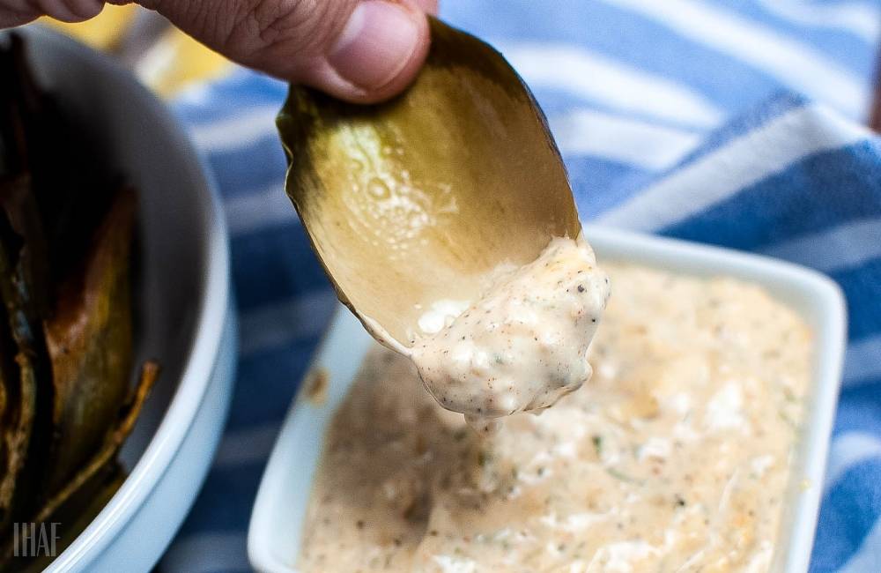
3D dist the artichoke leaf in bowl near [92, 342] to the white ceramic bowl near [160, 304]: 4.8 cm
